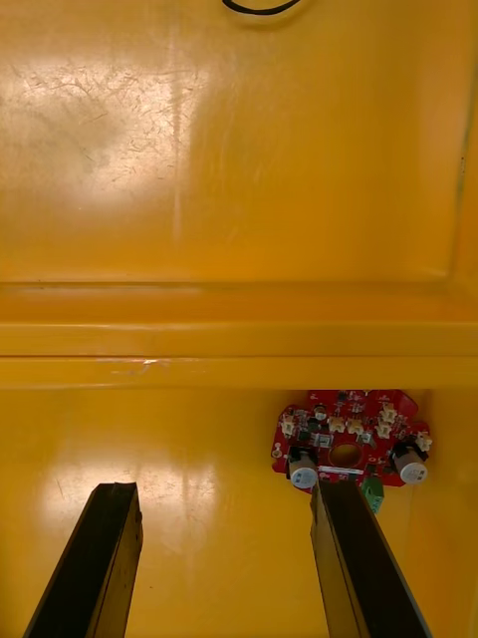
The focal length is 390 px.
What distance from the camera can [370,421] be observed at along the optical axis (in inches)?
8.96

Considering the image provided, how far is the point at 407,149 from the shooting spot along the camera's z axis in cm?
20.4

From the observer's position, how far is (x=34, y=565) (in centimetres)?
27.1

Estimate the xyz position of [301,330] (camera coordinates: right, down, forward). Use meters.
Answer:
(0.030, 0.009, 0.162)

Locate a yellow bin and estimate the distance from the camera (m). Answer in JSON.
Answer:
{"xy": [150, 448], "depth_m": 0.247}

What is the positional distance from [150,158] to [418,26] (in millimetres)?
148

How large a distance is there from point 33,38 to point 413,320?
0.225 meters

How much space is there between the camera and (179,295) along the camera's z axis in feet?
0.677

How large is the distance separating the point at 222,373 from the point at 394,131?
15.3 cm

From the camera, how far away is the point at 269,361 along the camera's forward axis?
0.543 ft

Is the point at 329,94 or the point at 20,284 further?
the point at 20,284

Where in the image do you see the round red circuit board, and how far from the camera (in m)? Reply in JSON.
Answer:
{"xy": [349, 448], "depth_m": 0.241}

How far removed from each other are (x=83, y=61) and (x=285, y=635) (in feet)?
1.291

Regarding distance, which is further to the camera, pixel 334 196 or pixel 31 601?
pixel 31 601

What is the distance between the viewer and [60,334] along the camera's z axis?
6.47 inches

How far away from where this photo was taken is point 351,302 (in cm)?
18.9

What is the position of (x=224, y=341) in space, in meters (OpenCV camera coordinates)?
(-0.002, 0.013, 0.164)

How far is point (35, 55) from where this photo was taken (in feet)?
0.636

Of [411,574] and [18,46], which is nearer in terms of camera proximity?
[18,46]
